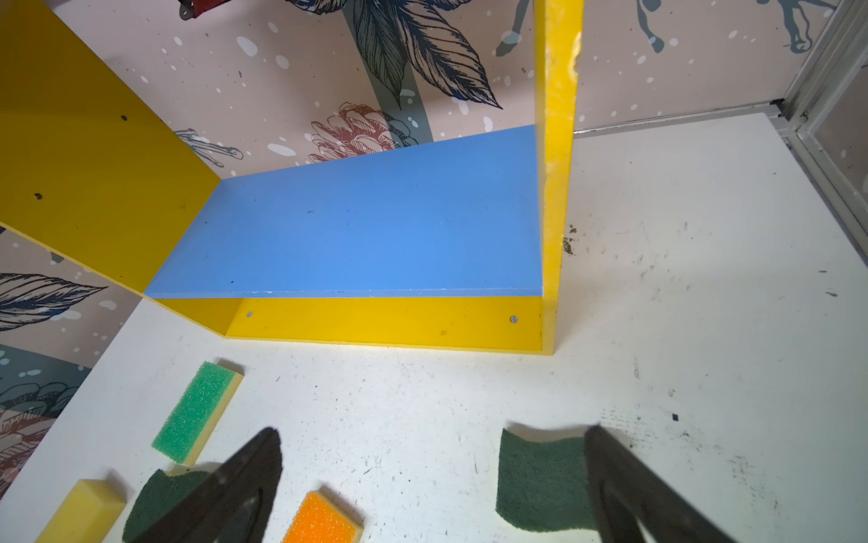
Work out how far left or right the wavy dark-green sponge located at (540, 480) is from the claw. Give it in centimeters.

right by 9.9

How much does the wrist need to advance for the fingertips to be even with the wavy dark-green sponge located at (540, 480) in centimeters?

10.0

How far vertically does the wavy dark-green sponge located at (540, 480) sit from the gripper's forward line, in the gripper's own frame in centimeters?

down by 19.5

